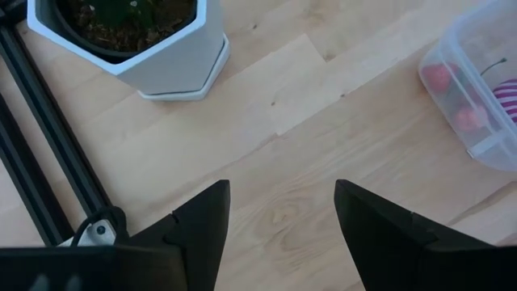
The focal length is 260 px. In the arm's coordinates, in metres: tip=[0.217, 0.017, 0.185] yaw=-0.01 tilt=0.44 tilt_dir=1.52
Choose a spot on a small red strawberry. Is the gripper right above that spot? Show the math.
Small red strawberry: at (437, 75)
Going straight down, the gripper lands at: (267, 180)
Gap right in the picture: about 0.180 m
Gap up in the picture: about 0.111 m
Picture right, in the arm's axes = (cos(yaw), sin(yaw)) = (cos(-0.01), sin(-0.01)) = (1.000, -0.010)
Picture up, in the arm's axes = (-sin(yaw), cos(yaw)) = (0.010, 1.000)
Move = gap right * picture right + gap up * picture up = 0.180 * (1.000, -0.010) + 0.111 * (0.010, 1.000) = (0.181, 0.109) m
Target = tip + move = (0.217, 0.017) + (0.181, 0.109) = (0.398, 0.126) m
Length of the move = sqrt(0.181^2 + 0.109^2) = 0.211 m
Lined up (within 0.02 m)? 0.211 >= 0.02, so no
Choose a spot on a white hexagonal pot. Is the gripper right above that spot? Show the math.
White hexagonal pot: at (173, 71)
Going straight down, the gripper lands at: (267, 180)
Gap right in the picture: about -0.086 m
Gap up in the picture: about 0.098 m
Picture right, in the arm's axes = (cos(yaw), sin(yaw)) = (cos(-0.01), sin(-0.01)) = (1.000, -0.010)
Picture up, in the arm's axes = (-sin(yaw), cos(yaw)) = (0.010, 1.000)
Move = gap right * picture right + gap up * picture up = -0.086 * (1.000, -0.010) + 0.098 * (0.010, 1.000) = (-0.085, 0.099) m
Target = tip + move = (0.217, 0.017) + (-0.085, 0.099) = (0.132, 0.116) m
Length of the move = sqrt((-0.085)^2 + 0.099^2) = 0.130 m
Lined up (within 0.02 m)? 0.130 >= 0.02, so no
